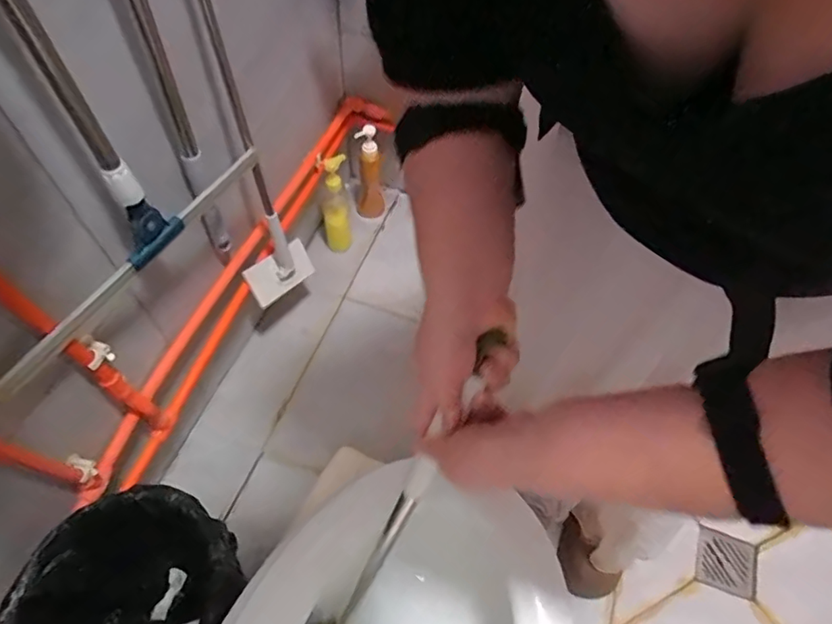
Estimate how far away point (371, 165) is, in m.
1.250
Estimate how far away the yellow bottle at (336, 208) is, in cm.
125.0
